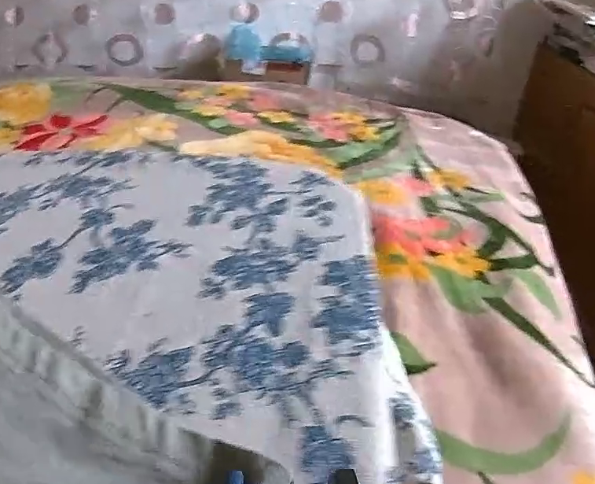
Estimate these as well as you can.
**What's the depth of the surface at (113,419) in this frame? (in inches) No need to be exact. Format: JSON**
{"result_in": 5}

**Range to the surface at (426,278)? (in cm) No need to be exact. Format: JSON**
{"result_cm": 67}

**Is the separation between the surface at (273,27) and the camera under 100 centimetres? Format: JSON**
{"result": false}

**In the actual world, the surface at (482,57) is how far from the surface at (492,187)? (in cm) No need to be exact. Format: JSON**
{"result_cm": 104}

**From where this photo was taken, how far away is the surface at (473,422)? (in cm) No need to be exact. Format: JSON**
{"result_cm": 48}

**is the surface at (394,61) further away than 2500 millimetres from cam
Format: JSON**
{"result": false}

